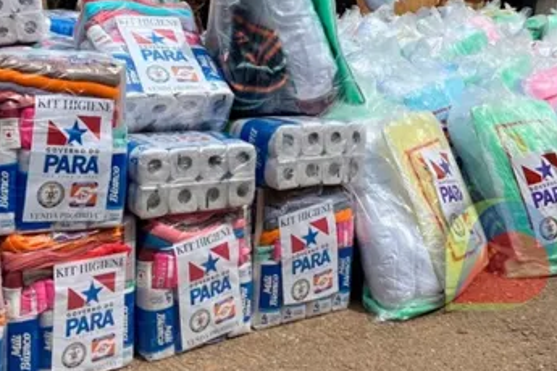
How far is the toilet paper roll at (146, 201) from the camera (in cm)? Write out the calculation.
Edge pixels: (128, 201), (168, 201)
Real size ≈ 12.0 cm
Apparent size = 168 - 128 = 40 px
Focal length ≈ 960 px
Distance = focal length · real size / apparent size = 960 · 12.0 / 40 = 288.0 cm
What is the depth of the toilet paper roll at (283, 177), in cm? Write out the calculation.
Edge pixels: (263, 175), (297, 175)
Real size ≈ 11.0 cm
Apparent size = 297 - 263 = 34 px
Distance = focal length · real size / apparent size = 960 · 11.0 / 34 = 310.6 cm
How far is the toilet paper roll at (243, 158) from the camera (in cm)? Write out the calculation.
Edge pixels: (241, 140), (241, 177)
Real size ≈ 11.6 cm
Apparent size = 177 - 140 = 37 px
Distance = focal length · real size / apparent size = 960 · 11.6 / 37 = 301.0 cm
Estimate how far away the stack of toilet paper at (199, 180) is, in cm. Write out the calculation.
Edge pixels: (128, 177), (255, 171)
Real size ≈ 38.8 cm
Apparent size = √((255 - 128)² + (177 - 171)²) = 127 px
Distance = focal length · real size / apparent size = 960 · 38.8 / 127 = 293.3 cm
